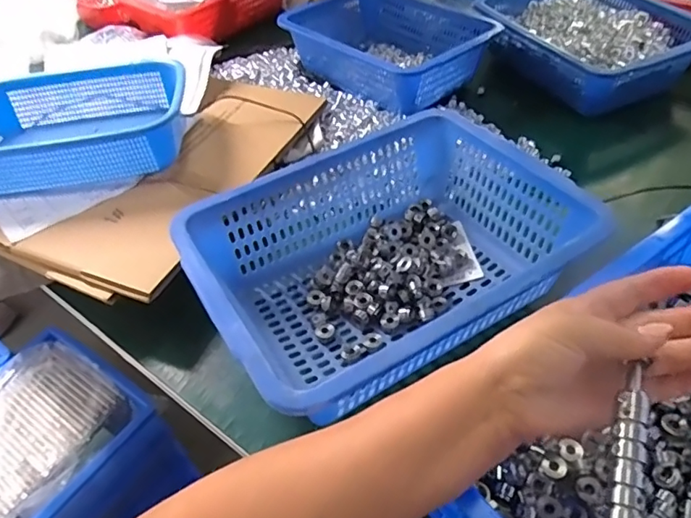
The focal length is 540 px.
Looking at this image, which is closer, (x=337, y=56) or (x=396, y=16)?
(x=337, y=56)

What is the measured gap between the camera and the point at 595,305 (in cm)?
34.7

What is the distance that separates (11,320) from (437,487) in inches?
63.16

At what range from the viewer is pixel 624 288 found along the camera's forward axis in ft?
1.158

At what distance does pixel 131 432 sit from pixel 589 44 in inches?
37.20

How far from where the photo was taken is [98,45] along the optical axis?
0.941 meters

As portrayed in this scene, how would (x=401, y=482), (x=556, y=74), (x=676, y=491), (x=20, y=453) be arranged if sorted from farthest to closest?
(x=20, y=453), (x=556, y=74), (x=676, y=491), (x=401, y=482)

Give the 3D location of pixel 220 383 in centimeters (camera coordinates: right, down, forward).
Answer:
(-12.6, 12.6, 54.0)

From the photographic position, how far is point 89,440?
2.964 ft

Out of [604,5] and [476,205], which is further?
[604,5]

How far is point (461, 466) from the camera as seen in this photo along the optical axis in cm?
32.3

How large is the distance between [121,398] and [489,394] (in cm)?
80.5

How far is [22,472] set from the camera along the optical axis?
82.8cm

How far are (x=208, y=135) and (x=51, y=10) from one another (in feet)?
2.007

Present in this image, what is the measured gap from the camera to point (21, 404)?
93.4cm

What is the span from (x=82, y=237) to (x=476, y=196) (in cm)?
45.9

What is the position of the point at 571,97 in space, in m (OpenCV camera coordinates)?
(0.332, -0.238, 0.789)

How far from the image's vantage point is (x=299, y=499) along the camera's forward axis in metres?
0.313

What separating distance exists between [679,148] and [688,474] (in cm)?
51.5

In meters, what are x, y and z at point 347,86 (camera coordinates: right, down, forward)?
(0.003, -0.283, 0.879)

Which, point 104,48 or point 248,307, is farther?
point 104,48

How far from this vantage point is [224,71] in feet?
3.115

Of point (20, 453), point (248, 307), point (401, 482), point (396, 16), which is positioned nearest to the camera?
point (401, 482)
